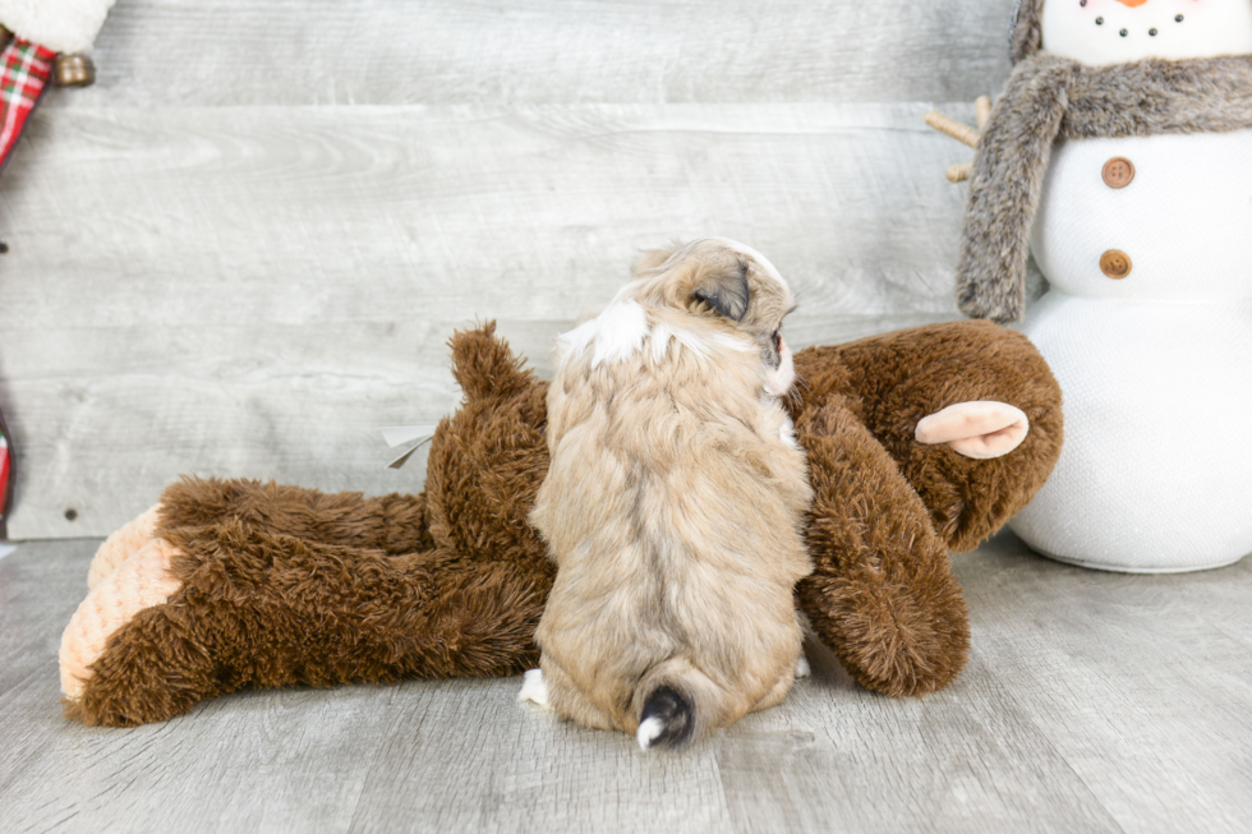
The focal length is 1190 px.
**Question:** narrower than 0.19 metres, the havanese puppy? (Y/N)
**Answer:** Y

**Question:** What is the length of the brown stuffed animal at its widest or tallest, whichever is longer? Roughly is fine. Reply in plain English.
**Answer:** It measures roughly 0.48 metres.

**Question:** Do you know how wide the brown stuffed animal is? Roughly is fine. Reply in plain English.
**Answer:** About 0.16 metres.

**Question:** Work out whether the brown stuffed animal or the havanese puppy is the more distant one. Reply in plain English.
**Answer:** The brown stuffed animal is further away.

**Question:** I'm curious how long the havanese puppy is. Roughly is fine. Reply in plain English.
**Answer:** Best guess, 0.22 metres.

